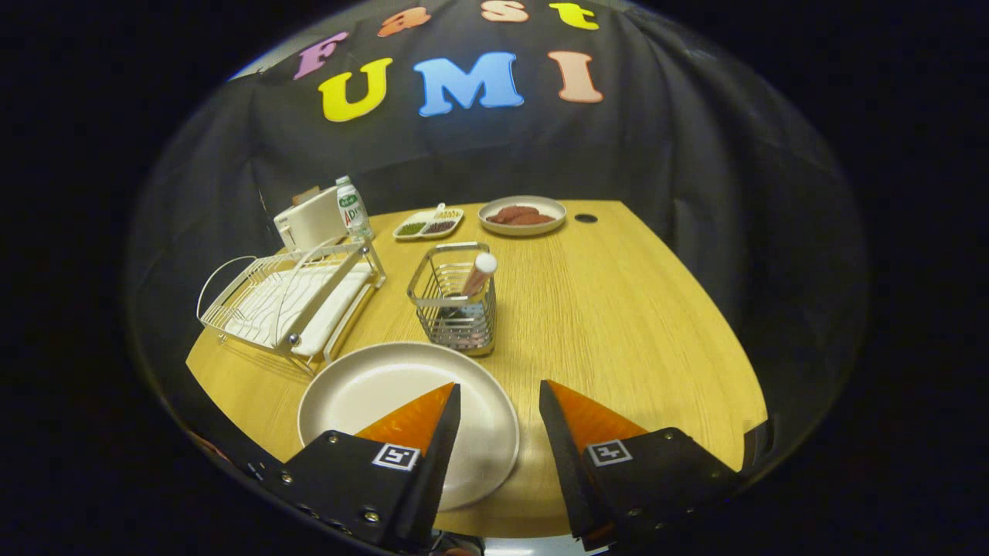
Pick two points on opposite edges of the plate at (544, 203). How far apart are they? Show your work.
True size ≈ 20.6 cm
Edge pixels: (478, 215), (565, 215)
Size in the image = 565 − 478 = 87 px
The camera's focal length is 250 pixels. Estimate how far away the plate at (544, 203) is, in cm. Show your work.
Depth = focal length × true size ÷ size in the image = 250 × 20.6 ÷ 87 = 59.2 cm
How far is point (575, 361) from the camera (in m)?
0.25
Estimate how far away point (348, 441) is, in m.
0.06
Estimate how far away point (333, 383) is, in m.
0.22
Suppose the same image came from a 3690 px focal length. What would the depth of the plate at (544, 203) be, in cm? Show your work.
Depth = focal length × true size ÷ size in the image = 3690 × 20.6 ÷ 87 = 873.7 cm
